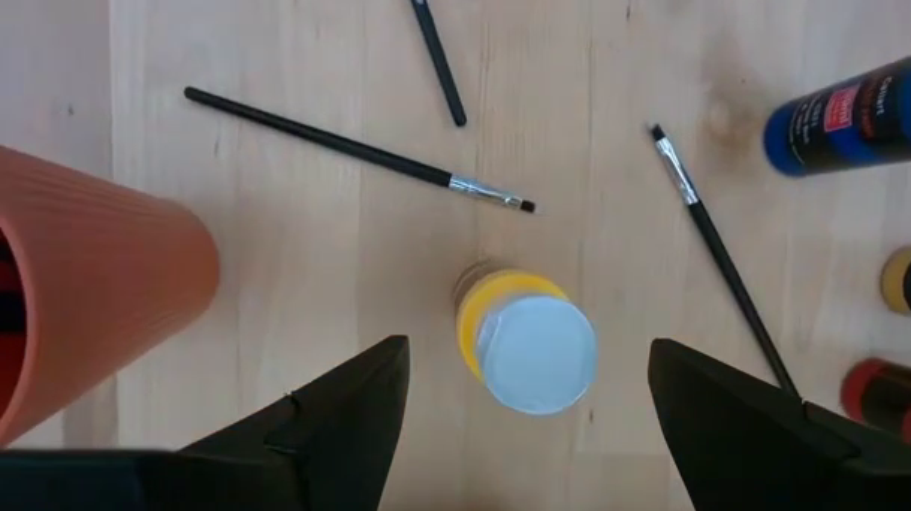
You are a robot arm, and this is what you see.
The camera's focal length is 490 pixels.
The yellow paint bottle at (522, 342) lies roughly 0.5 centimeters from the fingertips.
